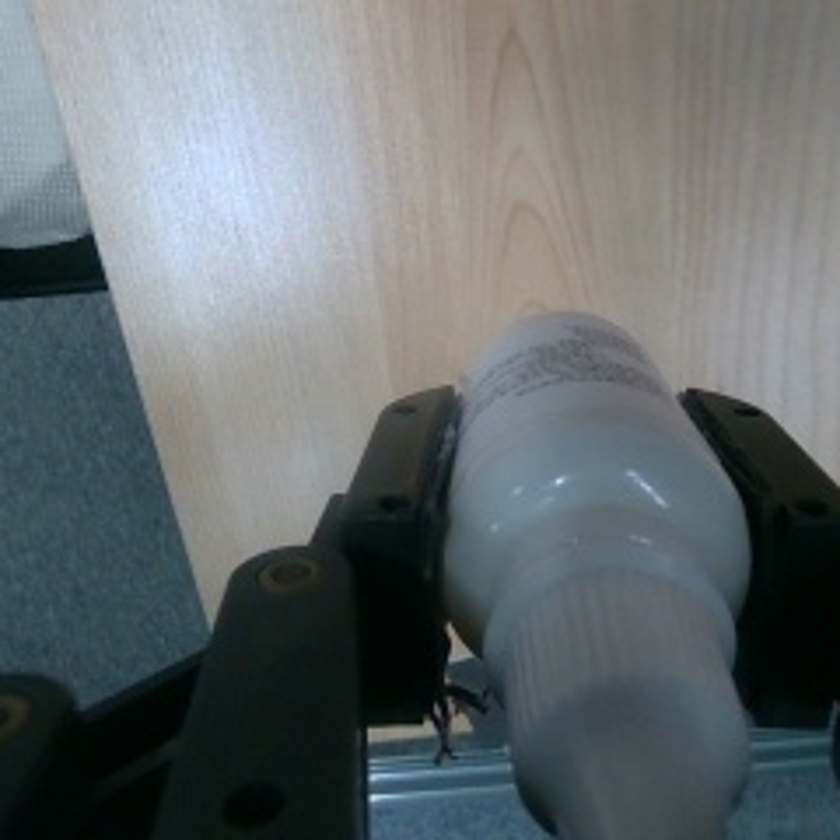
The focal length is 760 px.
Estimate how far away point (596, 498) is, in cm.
7.4
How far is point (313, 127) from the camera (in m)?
0.214
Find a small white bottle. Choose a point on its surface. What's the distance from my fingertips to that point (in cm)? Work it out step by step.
Where the fingertips would meet: at (552, 463), depth ≈ 11.2 cm
Small white bottle: at (600, 547), depth ≈ 6.9 cm
Forward = object depth − fingertip depth = 6.9 − 11.2 = -4.3 cm
Right of the fingertips ≈ 0.1 cm
Down from the fingertips ≈ 0.5 cm
Straight-line distance = √(forward² + right² + down²) = √((-4.3)² + 0.1² + 0.5²) = 4.3 cm
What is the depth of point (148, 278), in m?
0.226
